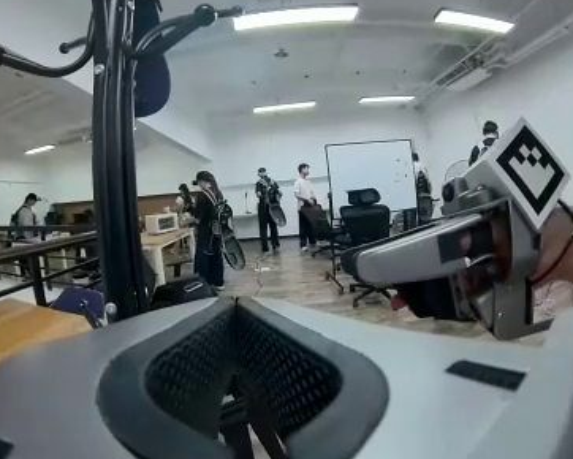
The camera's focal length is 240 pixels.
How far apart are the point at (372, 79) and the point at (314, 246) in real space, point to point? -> The 3D distance between the point at (372, 79) and the point at (314, 246) comes to 3.60 m.
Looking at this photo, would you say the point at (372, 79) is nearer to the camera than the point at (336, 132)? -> yes
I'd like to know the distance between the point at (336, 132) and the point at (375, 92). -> The point at (375, 92) lies at a distance from the point at (336, 132) of about 1.26 m.
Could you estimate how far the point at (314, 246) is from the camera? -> The point at (314, 246) is at a depth of 4.75 m.
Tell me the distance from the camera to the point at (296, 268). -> Relative to the camera, the point at (296, 268) sits at a depth of 3.81 m.
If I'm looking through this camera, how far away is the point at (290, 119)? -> Relative to the camera, the point at (290, 119) sits at a depth of 5.00 m.
